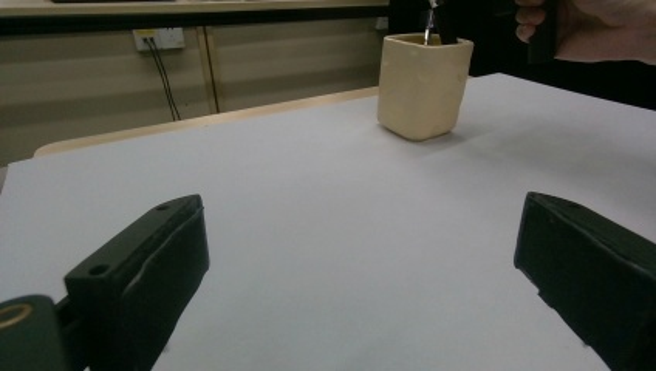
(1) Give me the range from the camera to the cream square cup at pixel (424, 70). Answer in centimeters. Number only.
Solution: 35.1
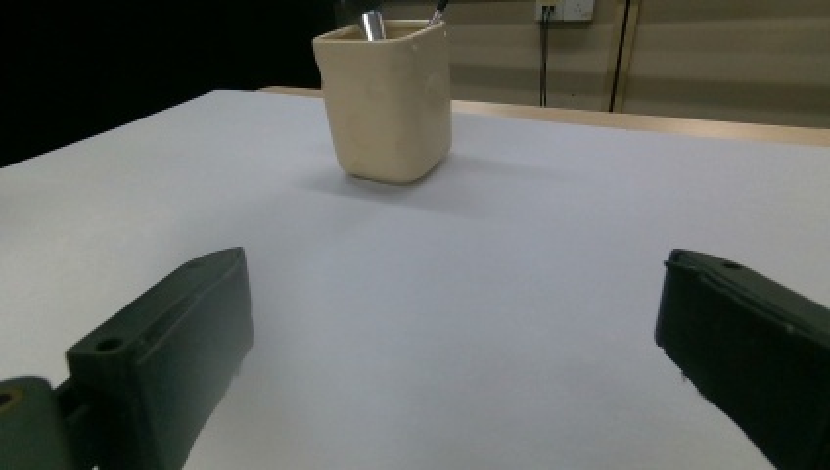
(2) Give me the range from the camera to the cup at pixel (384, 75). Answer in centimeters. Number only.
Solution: 28.5
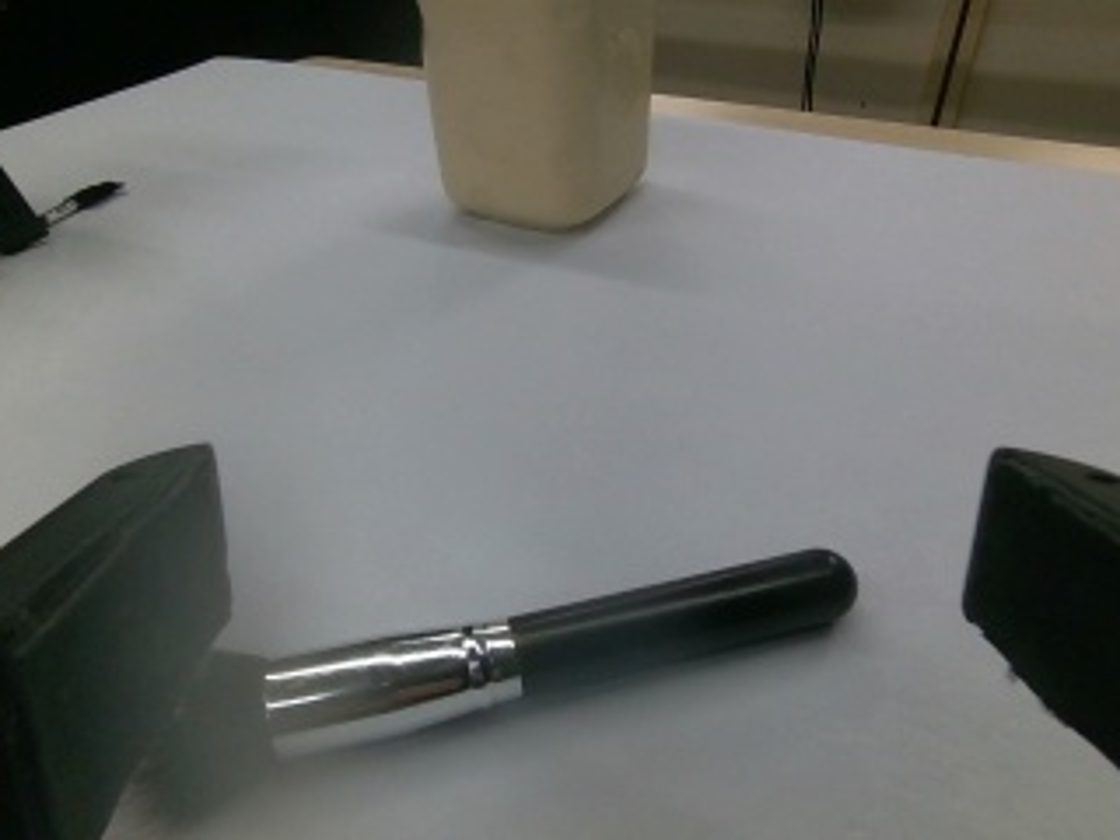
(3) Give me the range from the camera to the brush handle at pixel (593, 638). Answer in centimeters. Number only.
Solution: 16.2
